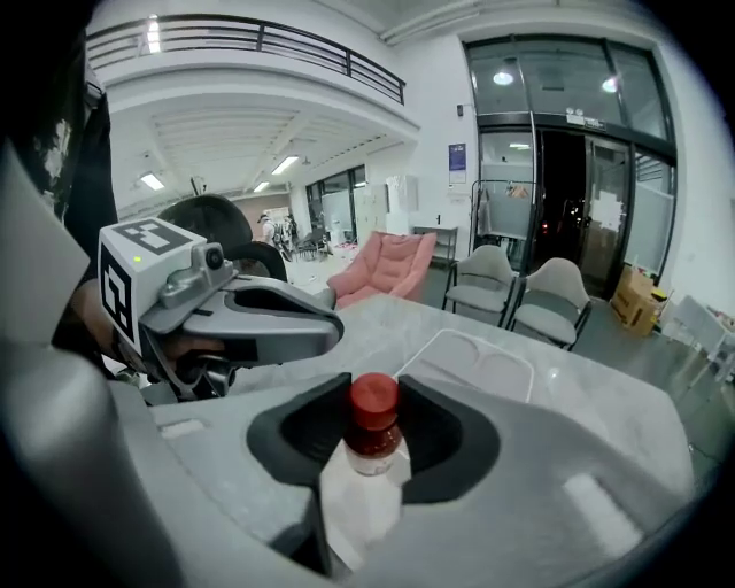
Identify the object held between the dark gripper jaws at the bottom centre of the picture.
It is a small bottle with a red cap.
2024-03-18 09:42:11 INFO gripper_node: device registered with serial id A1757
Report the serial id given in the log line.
The serial id is A1757.
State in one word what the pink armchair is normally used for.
Sitting
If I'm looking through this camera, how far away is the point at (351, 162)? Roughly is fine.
It's roughly 3.9 m from the lens.
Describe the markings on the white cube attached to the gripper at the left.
Black and white square fiducial markers
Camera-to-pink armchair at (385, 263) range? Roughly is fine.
It's about 1.5 m away.
